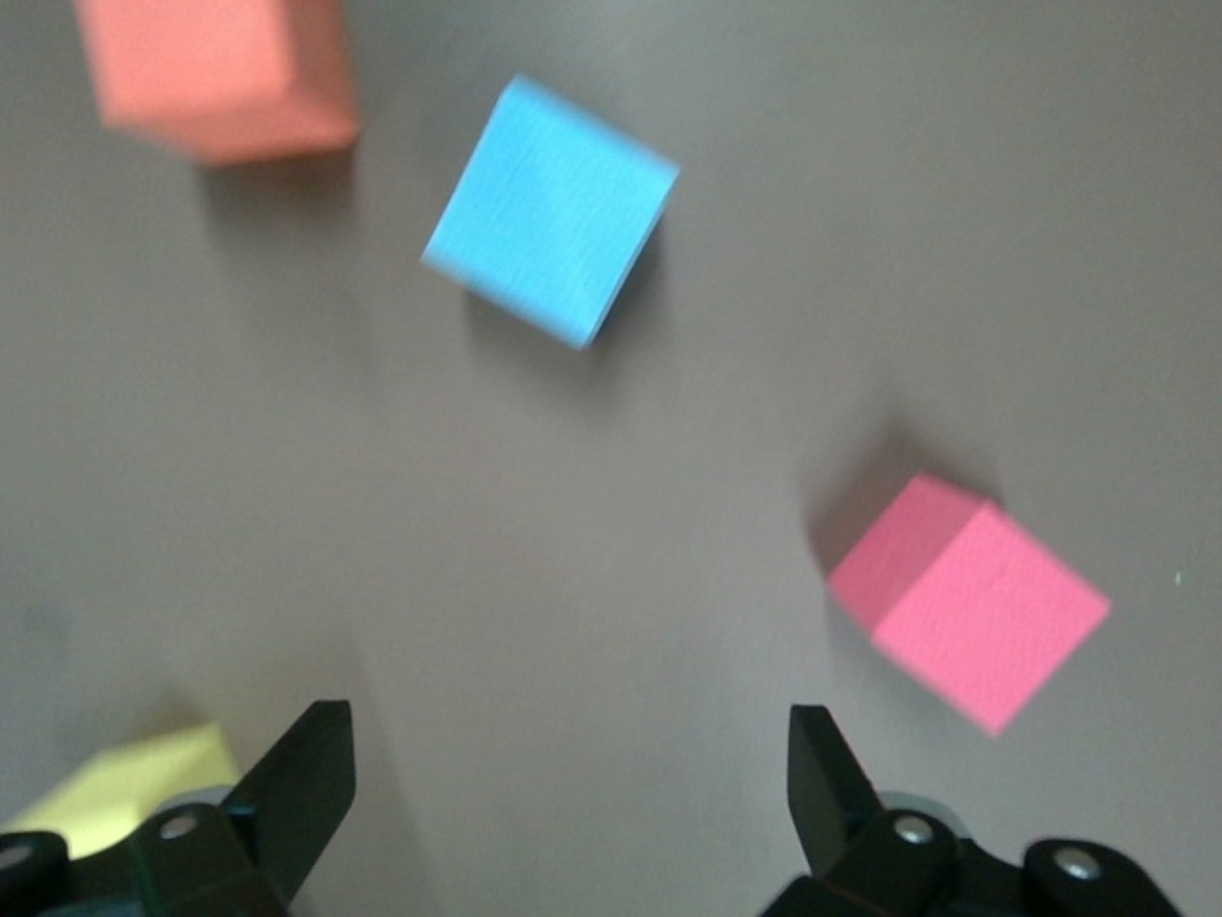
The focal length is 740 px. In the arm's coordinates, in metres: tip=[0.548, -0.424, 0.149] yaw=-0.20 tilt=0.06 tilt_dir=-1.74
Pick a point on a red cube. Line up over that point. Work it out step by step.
Red cube: pixel (969, 598)
Spot straight below the gripper: (592, 559)
Gap right in the picture: about 0.132 m
Gap up in the picture: about 0.000 m
Picture right, in the arm's axes = (cos(yaw), sin(yaw)) = (cos(-0.20), sin(-0.20)) = (0.980, -0.199)
Picture up, in the arm's axes = (-sin(yaw), cos(yaw)) = (0.199, 0.980)
Move = gap right * picture right + gap up * picture up = 0.132 * (0.980, -0.199) + 0.000 * (0.199, 0.980) = (0.129, -0.026) m
Goal = tip + move = (0.548, -0.424) + (0.129, -0.026) = (0.677, -0.450) m
Distance to move = sqrt(0.129^2 + (-0.026)^2) = 0.132 m
Lined up already (within 0.02 m)? 0.132 >= 0.02, so no
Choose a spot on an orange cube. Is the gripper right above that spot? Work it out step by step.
Orange cube: pixel (220, 73)
Spot straight below the gripper: (592, 559)
Gap right in the picture: about -0.111 m
Gap up in the picture: about 0.175 m
Picture right, in the arm's axes = (cos(yaw), sin(yaw)) = (cos(-0.20), sin(-0.20)) = (0.980, -0.199)
Picture up, in the arm's axes = (-sin(yaw), cos(yaw)) = (0.199, 0.980)
Move = gap right * picture right + gap up * picture up = -0.111 * (0.980, -0.199) + 0.175 * (0.199, 0.980) = (-0.074, 0.194) m
Goal = tip + move = (0.548, -0.424) + (-0.074, 0.194) = (0.474, -0.230) m
Distance to move = sqrt((-0.074)^2 + 0.194^2) = 0.208 m
Lined up (within 0.02 m)? 0.208 >= 0.02, so no
